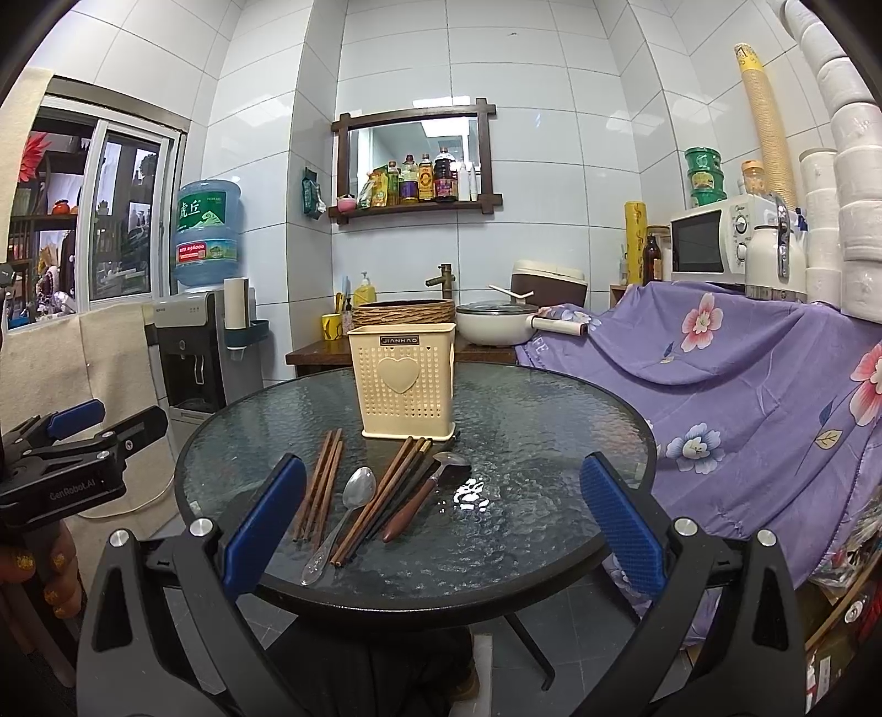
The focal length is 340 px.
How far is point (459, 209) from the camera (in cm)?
140.2
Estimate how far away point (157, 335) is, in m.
0.93
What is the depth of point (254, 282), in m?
1.15
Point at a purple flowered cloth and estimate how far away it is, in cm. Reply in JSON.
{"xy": [730, 384], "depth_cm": 52.8}
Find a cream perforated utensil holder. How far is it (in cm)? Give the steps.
Pixel: (402, 364)
Endpoints: (356, 381), (452, 381)
Size in the image = 452 - 356 = 96 px
Real size ≈ 13.4 cm
Depth = focal length × real size / size in the image = 340 × 13.4 / 96 = 47.5 cm
